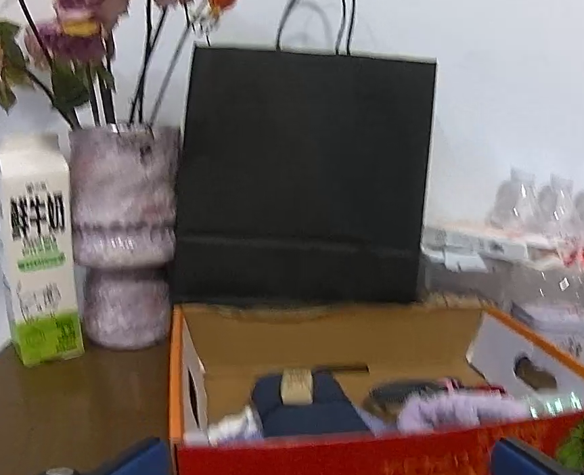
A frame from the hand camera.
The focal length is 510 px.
Measured from the camera, the closer of point x=223, y=34 and point x=53, y=73 is point x=53, y=73.
Comparing point x=40, y=139 and point x=551, y=106, the smaller distance from the camera belongs to point x=40, y=139.
Point x=139, y=321 lies at roughly 0.528 metres from the camera.
The distance between the lens and point x=477, y=404 is 0.313 metres.
The direct distance between point x=223, y=34 and point x=40, y=139 works out to 0.247 metres.
From the viewpoint of this photo, point x=82, y=240 is 0.492 metres away.
distance from point x=82, y=240 to point x=53, y=73 is roughly 0.179 metres
